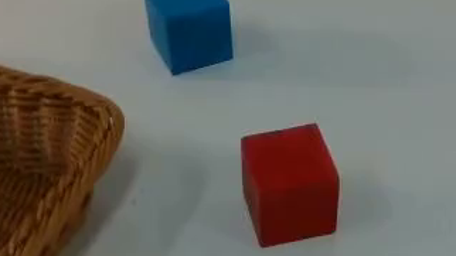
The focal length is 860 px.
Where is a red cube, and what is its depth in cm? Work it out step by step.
Position in the image: (292, 184)
Edges: (280, 130), (301, 237)
Span in the image = √((301 - 280)² + (237 - 130)²) = 109 px
True span ≈ 6.6 cm
Depth = focal length · true span / span in the image = 860 · 6.6 / 109 = 52.1 cm
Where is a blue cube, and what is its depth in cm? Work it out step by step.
Position in the image: (187, 10)
Edges: (151, 31), (229, 11)
Span in the image = √((229 - 151)² + (31 - 11)²) = 81 px
True span ≈ 6.1 cm
Depth = focal length · true span / span in the image = 860 · 6.1 / 81 = 64.8 cm
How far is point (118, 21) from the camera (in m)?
0.689
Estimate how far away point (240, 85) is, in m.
0.632
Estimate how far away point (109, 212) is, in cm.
54.6
